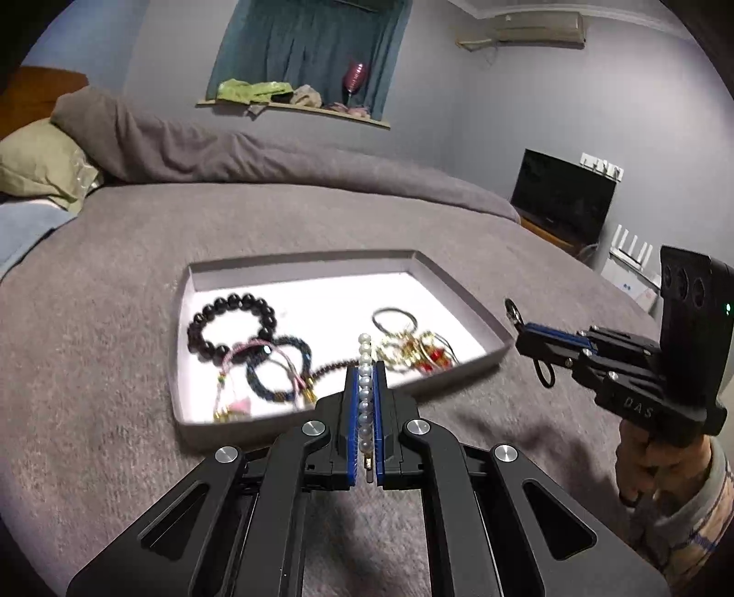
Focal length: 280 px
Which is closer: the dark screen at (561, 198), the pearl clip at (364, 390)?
the pearl clip
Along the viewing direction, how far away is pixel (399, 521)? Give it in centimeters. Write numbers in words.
thirteen centimetres
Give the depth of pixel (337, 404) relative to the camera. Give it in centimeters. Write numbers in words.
ten centimetres
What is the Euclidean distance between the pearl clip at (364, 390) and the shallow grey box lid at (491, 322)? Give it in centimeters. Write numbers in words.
twenty-three centimetres
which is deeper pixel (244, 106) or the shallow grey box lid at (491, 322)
pixel (244, 106)
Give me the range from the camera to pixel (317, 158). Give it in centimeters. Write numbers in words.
seventy-nine centimetres
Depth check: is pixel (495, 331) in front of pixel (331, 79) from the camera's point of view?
yes
